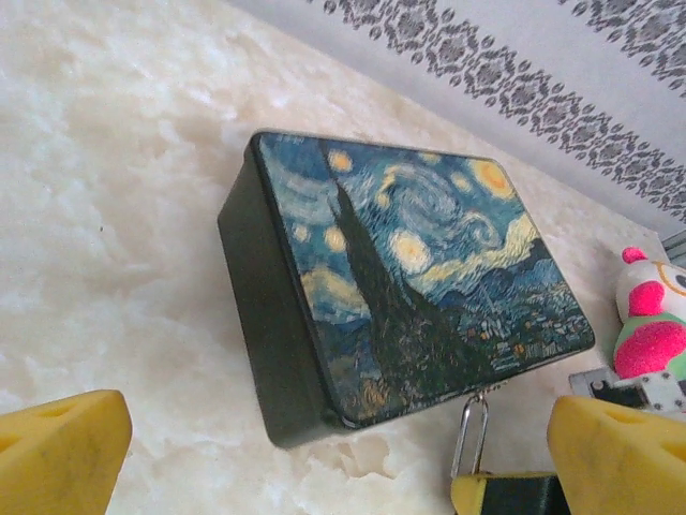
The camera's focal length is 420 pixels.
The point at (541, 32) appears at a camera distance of 18.9 inches.
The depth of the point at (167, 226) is 11.4 inches.
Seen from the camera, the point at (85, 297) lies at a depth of 9.5 inches.
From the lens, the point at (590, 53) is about 19.5 inches away.
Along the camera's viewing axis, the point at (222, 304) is 11.1 inches out.
